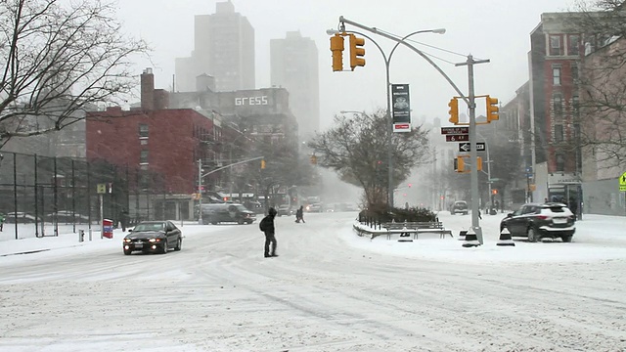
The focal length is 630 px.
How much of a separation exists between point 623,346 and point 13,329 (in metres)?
8.00

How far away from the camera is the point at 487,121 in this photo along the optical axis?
22578 mm

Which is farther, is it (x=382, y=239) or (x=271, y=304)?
(x=382, y=239)

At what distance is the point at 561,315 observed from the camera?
9.25 m

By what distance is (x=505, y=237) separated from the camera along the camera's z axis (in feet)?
76.0

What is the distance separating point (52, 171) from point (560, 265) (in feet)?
111

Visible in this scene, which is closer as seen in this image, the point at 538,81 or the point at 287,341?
the point at 287,341

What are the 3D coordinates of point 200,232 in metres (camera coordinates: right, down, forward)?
(-8.41, 4.19, 46.78)

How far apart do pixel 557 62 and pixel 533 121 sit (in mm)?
7131

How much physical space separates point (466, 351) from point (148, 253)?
66.9 ft

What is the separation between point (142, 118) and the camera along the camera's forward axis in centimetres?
7519

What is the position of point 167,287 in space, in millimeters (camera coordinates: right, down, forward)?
(-3139, 2420, 13578)

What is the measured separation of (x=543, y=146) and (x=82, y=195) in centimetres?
3231

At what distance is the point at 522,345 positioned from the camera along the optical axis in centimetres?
737

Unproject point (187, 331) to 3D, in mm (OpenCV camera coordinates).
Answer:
(-1696, 2105, 8477)

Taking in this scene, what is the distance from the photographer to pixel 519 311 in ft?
31.6

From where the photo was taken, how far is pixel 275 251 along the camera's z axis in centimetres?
2281

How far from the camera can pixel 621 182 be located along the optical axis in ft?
97.5

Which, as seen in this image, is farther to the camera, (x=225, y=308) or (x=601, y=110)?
(x=601, y=110)

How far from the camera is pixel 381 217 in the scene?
1255 inches

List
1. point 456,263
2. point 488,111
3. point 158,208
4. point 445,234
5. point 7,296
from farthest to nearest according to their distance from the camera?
point 158,208 → point 445,234 → point 488,111 → point 456,263 → point 7,296

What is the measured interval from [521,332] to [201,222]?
53.1 meters

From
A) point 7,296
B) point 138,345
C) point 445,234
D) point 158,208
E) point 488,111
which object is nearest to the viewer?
point 138,345
